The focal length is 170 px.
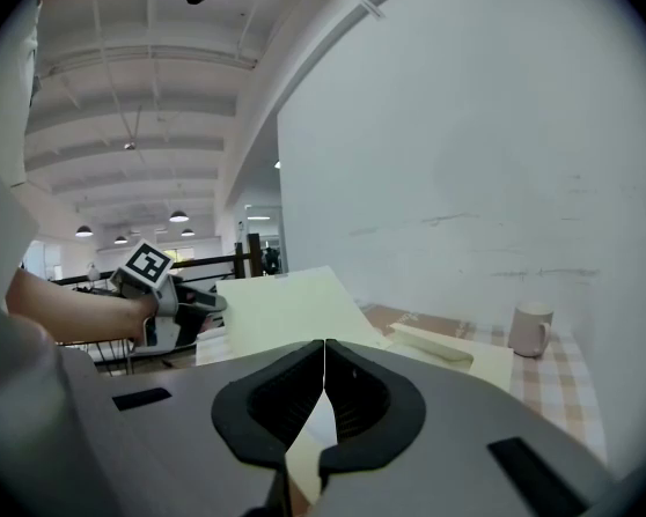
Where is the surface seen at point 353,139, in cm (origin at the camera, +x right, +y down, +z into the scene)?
(12.5, -48.4, 62.4)

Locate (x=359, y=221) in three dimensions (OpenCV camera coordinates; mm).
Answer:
(143, -145, 670)

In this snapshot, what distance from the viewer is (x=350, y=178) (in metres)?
0.67

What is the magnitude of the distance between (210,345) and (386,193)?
733mm

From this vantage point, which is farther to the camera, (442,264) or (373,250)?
(373,250)

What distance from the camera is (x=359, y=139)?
602mm

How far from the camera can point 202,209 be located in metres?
4.71

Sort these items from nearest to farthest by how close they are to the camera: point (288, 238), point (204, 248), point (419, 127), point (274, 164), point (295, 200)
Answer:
point (419, 127), point (295, 200), point (288, 238), point (274, 164), point (204, 248)

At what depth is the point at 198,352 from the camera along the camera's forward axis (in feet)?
1.27

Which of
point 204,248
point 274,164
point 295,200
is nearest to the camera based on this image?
point 295,200

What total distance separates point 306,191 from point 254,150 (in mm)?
1312

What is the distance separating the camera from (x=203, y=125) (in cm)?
254.2

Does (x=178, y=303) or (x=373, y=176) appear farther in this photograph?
(x=373, y=176)

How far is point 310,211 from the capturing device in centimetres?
92.9

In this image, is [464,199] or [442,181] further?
[442,181]

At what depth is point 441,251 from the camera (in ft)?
1.43

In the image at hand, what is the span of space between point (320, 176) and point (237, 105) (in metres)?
2.94

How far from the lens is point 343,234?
2.463 ft

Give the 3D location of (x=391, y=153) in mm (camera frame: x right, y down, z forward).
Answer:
(230, -351, 510)

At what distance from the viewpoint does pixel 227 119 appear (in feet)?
8.42

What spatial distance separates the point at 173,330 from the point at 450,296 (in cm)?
61.8

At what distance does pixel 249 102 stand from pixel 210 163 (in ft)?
9.99

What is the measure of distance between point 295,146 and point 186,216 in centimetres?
531.9
